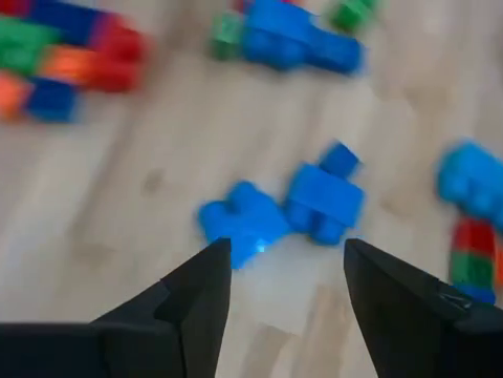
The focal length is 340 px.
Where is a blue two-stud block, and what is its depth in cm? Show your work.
Location: (51, 100)
Endpoints: (47, 120), (56, 81)
Size in the image = √((56 - 47)² + (120 - 81)²) = 40 px
Actual size ≈ 3.5 cm
Distance = focal length × actual size / size in the image = 340 × 3.5 / 40 = 29.8 cm
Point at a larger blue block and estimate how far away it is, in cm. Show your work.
Location: (324, 201)
Endpoints: (289, 191), (355, 222)
Size in the image = √((355 - 289)² + (222 - 191)²) = 73 px
Actual size ≈ 6.5 cm
Distance = focal length × actual size / size in the image = 340 × 6.5 / 73 = 30.3 cm
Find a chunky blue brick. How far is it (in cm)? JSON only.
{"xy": [480, 184], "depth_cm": 34.4}
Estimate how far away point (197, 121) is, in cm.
32.5
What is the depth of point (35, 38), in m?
0.277
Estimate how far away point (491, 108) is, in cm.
40.8
